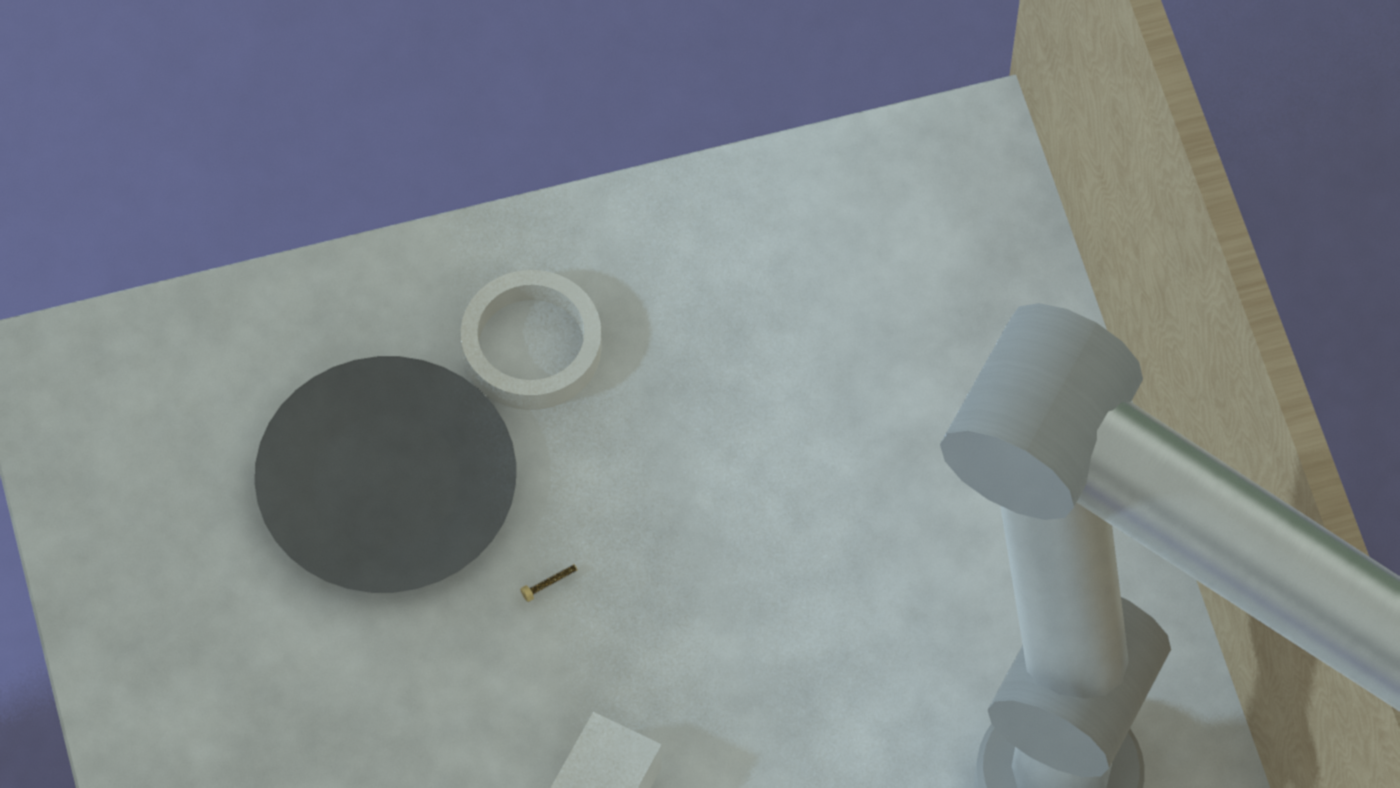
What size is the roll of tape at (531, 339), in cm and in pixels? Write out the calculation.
True span ≈ 10.4 cm
Edge pixels: (531, 270), (531, 409)
Span in the image = 409 - 270 = 139 px
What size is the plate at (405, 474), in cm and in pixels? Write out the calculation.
True span ≈ 18.2 cm
Edge pixels: (255, 474), (515, 474)
Span in the image = 515 - 255 = 260 px
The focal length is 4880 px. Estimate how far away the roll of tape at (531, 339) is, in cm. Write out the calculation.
Depth = focal length · true span / span in the image = 4880 · 10.4 / 139 = 365.1 cm
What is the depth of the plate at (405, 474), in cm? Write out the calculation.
Depth = focal length · true span / span in the image = 4880 · 18.2 / 260 = 341.6 cm
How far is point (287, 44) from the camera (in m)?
4.573
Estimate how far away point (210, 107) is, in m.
4.542
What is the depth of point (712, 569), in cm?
341.0
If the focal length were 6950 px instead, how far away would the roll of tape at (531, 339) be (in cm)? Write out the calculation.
Depth = focal length · true span / span in the image = 6950 · 10.4 / 139 = 520.0 cm
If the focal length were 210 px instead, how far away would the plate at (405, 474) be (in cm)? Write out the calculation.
Depth = focal length · true span / span in the image = 210 · 18.2 / 260 = 14.7 cm
